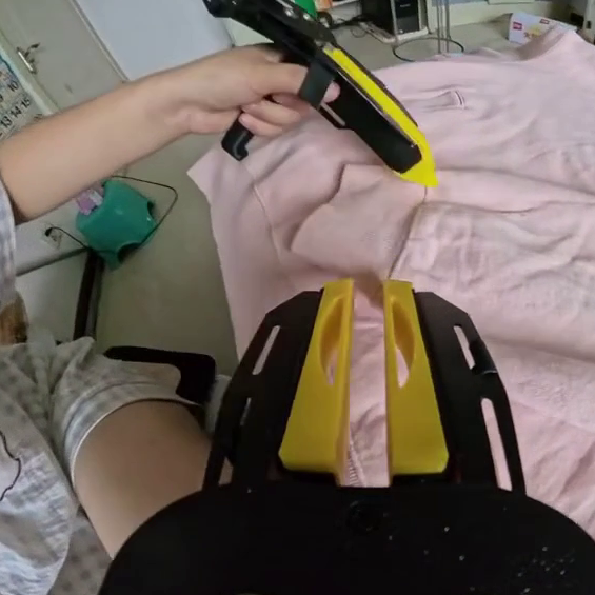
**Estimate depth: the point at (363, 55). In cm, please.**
217 cm.

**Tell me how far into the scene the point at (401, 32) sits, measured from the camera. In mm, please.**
2014 mm.

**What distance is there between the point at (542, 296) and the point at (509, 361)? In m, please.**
0.13 m.

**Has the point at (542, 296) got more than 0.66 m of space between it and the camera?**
Nope.

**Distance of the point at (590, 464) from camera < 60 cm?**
Yep.

